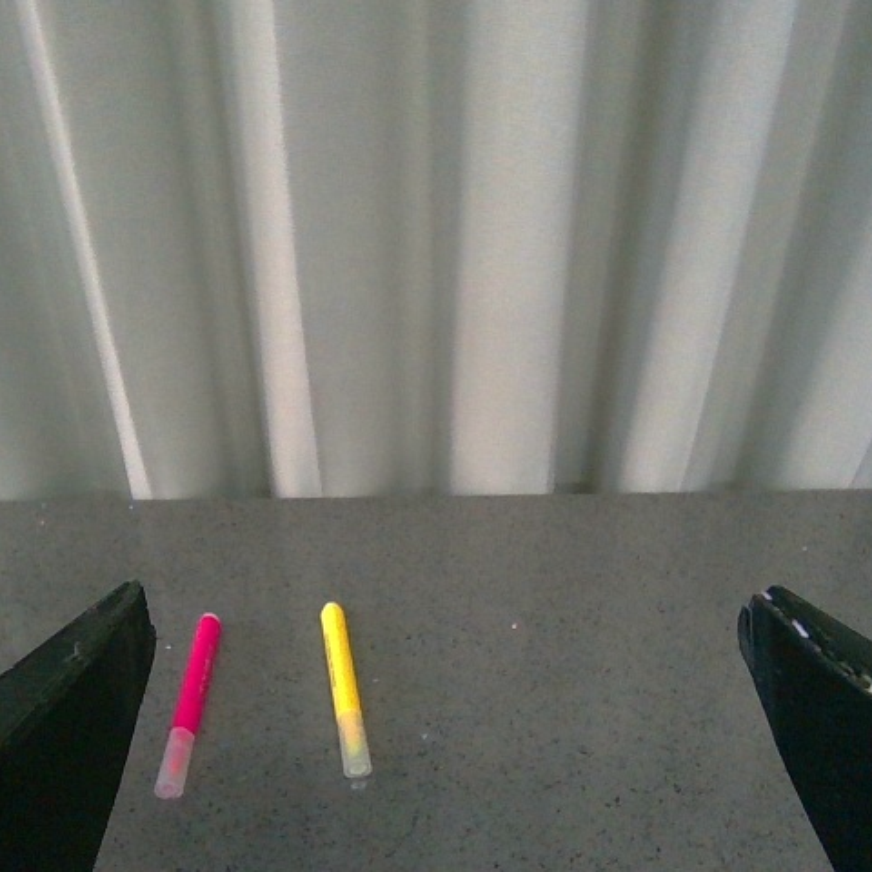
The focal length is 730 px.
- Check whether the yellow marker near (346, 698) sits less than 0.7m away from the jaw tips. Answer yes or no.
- yes
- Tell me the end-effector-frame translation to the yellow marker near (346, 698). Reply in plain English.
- The hand-frame displacement from the fingertips to the yellow marker near (346, 698) is 2.8cm left, 28.7cm down and 22.9cm forward.
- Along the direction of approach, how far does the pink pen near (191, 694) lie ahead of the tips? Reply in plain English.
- Only counting the approach direction, the pink pen near (191, 694) is forward of the fingertip plane by 23.3cm.
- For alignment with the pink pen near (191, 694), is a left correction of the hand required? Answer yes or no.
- yes
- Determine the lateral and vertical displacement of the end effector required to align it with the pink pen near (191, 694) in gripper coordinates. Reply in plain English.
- To line the gripper up with the pink pen near (191, 694) in its own frame, it should move 12.4cm left and 28.9cm down.
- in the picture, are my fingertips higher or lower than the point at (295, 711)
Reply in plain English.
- In the picture, the fingertips appear higher than the point at (295, 711).
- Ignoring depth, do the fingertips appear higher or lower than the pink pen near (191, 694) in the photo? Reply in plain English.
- In the photo, the fingertips appear higher than the pink pen near (191, 694).
